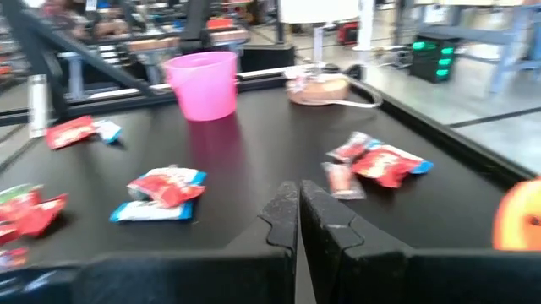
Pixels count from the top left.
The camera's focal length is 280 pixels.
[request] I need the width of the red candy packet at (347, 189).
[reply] About 35mm.
